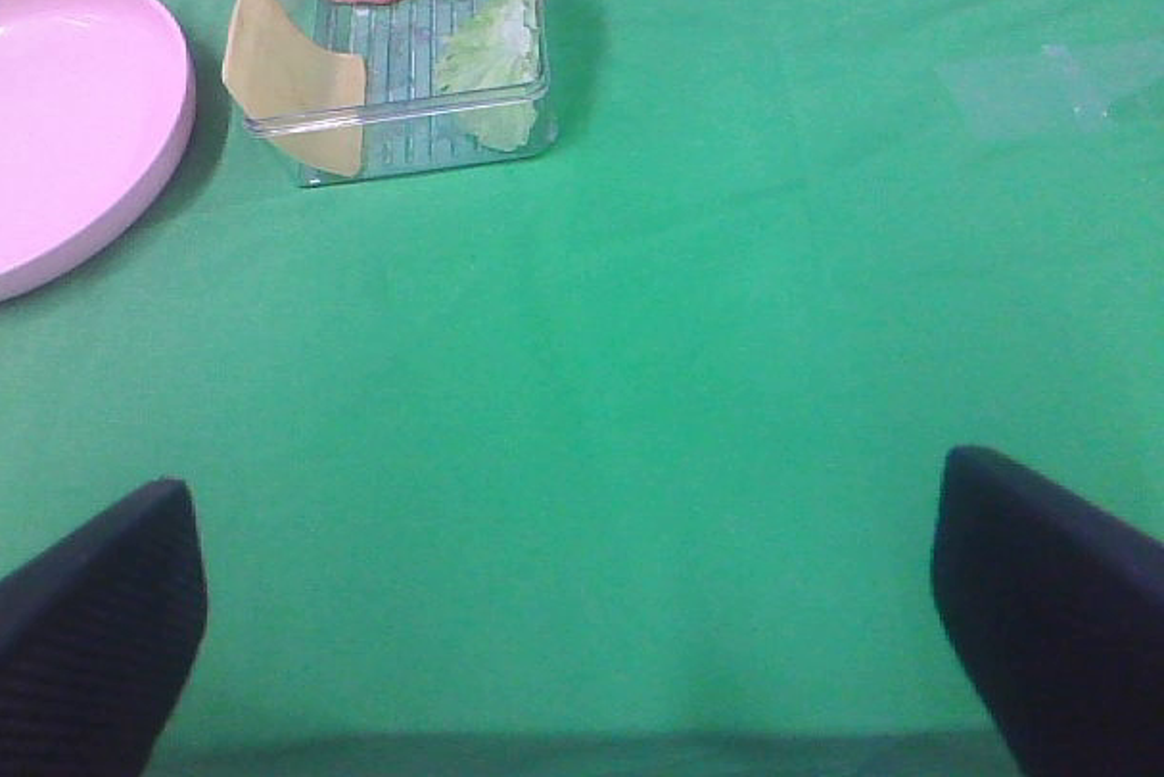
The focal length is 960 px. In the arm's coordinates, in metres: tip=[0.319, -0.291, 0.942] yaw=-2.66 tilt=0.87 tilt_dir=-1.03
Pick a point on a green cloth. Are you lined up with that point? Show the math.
Green cloth: pixel (557, 442)
Where the gripper would land if lowered vertically: (577, 704)
Offset right in the image ~ -0.006 m
Offset up in the image ~ 0.090 m
Image right, in the arm's axes = (cos(yaw), sin(yaw)) = (cos(-2.66), sin(-2.66)) = (-0.886, -0.463)
Image up, in the arm's axes = (-sin(yaw), cos(yaw)) = (0.463, -0.886)
Move = offset right * image right + offset up * image up = -0.006 * (-0.886, -0.463) + 0.090 * (0.463, -0.886) = (0.047, -0.077) m
Target = tip + move = (0.319, -0.291) + (0.047, -0.077) = (0.366, -0.368) m
Distance to move = sqrt(0.047**2 + (-0.077)**2) = 0.090 m
Lined up (within 0.02 m)? 0.090 >= 0.02, so no
